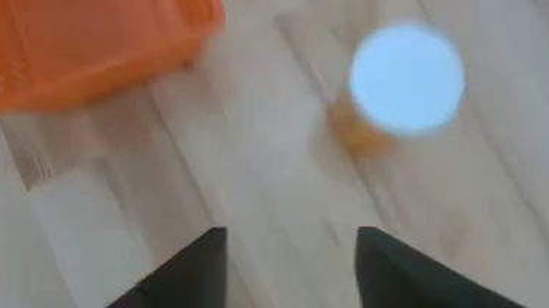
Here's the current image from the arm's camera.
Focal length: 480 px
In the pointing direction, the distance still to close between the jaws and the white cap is 89 millimeters.
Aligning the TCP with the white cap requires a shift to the right.
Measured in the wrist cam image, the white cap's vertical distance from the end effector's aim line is 20 millimeters up.
